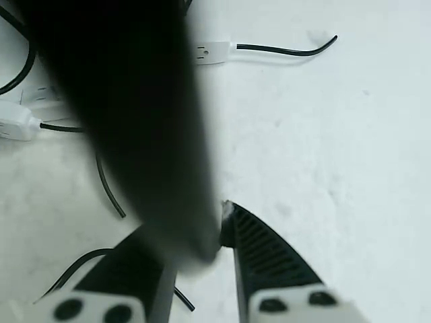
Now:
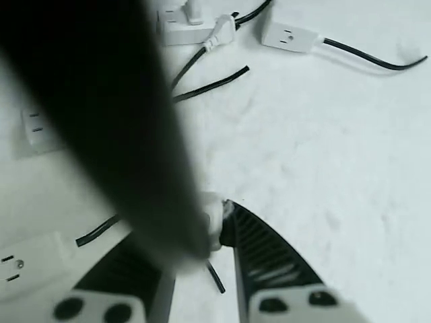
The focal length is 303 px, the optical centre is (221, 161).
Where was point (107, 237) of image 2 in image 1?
[66, 288]
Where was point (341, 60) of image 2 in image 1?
[258, 60]
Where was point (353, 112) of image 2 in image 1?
[280, 104]
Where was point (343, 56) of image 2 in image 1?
[259, 56]
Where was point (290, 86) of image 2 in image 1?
[216, 95]
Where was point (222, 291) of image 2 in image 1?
[192, 309]
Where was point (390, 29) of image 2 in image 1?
[298, 20]
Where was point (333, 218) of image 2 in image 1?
[284, 207]
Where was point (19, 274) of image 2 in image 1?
out of view
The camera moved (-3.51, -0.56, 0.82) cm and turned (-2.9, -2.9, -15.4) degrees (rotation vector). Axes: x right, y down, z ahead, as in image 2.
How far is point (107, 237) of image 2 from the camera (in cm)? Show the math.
Same point in image 1: (66, 288)
Lens distortion: small
Corrected for the turn = (66, 288) rotated by (2.9, 2.9, 15.4) degrees = (62, 226)
Disparity in x = 62 − 107 = -45 px
Pixels from centre = 62 − 221 = -159 px
Depth = (focal length × move right − pixels from centre × move ahead) ÷ disparity = (303 × (-3.51) − (-159) × 0.82) ÷ (-45) = (-1063.53 − (-130.38)) ÷ (-45) = -933.15 ÷ (-45) = 20.7 cm
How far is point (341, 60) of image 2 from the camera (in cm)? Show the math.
Same point in image 1: (258, 60)
Lens distortion: small
Corrected for the turn = (258, 60) rotated by (2.9, 2.9, 15.4) degrees = (303, 58)
Disparity in x = 303 − 341 = -38 px
Pixels from centre = 303 − 221 = 82 px
Depth = (focal length × move right − pixels from centre × move ahead) ÷ disparity = (303 × (-3.51) − 82 × 0.82) ÷ (-38) = (-1063.53 − 67.24) ÷ (-38) = -1130.77 ÷ (-38) = 29.8 cm
